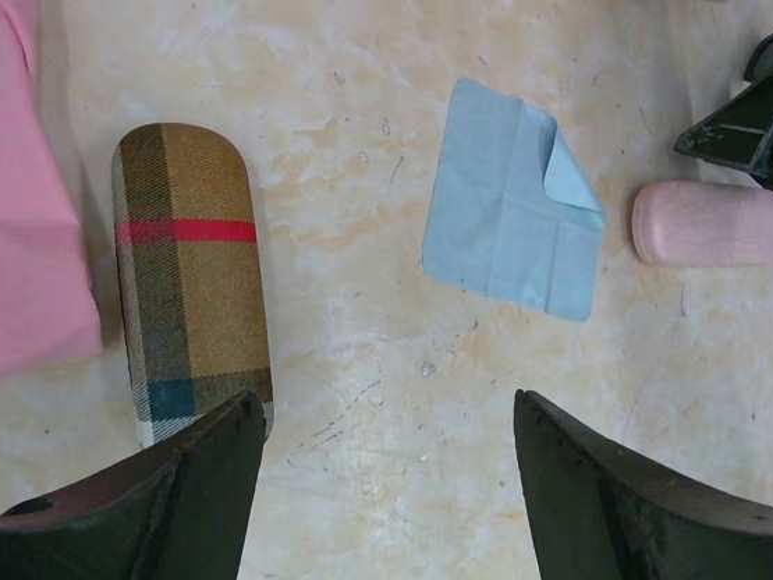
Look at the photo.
Input: Is the TCP nearer the pink case at column 695, row 223 or the light blue cloth at column 516, row 216? Tell me briefly.
Output: The answer is the light blue cloth.
Input: What lateral offset separates the plaid case at column 185, row 219 from the gripper's fingertips? [m] Tell me briefly.
Output: I'd say 0.089 metres to the left.
Input: Measure how far the pink cloth at column 14, row 310 is from the gripper's fingertips. [m] Tell me briefly.
Output: 0.169 metres.
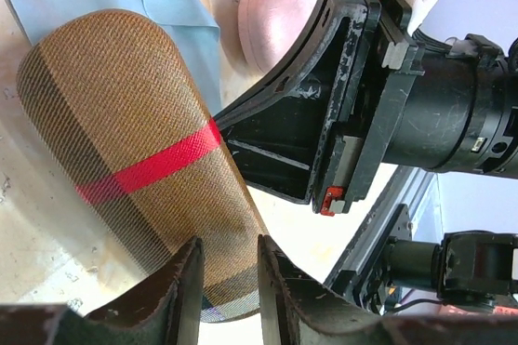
Input: Is the TCP nearer the light blue cloth at column 46, row 1 or the brown plaid case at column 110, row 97? Tell me briefly.
Output: The answer is the brown plaid case.
Input: What lateral offset separates the pink cloth at column 275, row 10 from the gripper's fingertips? [m] Tell me briefly.
Output: I'd say 0.029 metres to the right.
